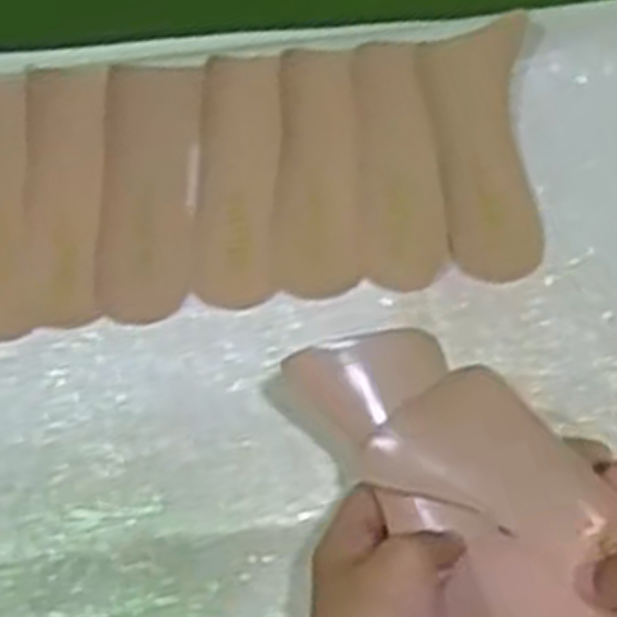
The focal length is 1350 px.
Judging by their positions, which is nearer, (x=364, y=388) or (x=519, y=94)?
(x=364, y=388)

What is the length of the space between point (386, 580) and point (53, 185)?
28.4 cm

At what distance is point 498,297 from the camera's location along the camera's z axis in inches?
24.93

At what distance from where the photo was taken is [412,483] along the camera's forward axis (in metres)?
0.528

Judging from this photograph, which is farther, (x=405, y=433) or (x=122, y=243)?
(x=122, y=243)

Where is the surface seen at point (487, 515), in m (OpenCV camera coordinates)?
(0.070, 0.081, 0.532)

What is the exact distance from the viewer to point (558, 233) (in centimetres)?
65.8

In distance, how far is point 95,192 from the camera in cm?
66.0

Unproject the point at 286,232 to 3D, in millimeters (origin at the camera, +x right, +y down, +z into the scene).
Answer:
(-11, -37, 658)

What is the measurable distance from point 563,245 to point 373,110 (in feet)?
0.396

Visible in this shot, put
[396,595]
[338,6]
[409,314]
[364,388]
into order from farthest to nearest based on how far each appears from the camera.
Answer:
[338,6], [409,314], [364,388], [396,595]

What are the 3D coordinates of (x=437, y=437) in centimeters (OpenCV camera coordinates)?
(5.0, 5.0, 52.6)

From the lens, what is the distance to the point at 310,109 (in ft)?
2.255

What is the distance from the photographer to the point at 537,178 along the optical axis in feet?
2.210

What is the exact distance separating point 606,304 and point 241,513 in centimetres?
19.7

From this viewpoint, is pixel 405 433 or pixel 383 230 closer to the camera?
pixel 405 433

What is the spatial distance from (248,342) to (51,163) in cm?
13.7

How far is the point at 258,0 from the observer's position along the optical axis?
1.230m

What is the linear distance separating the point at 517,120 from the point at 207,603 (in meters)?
0.291

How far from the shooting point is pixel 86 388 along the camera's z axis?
2.029ft

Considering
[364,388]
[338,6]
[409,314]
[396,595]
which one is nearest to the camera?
[396,595]

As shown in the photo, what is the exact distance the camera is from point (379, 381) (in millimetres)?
525

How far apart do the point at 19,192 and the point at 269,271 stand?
0.128 metres
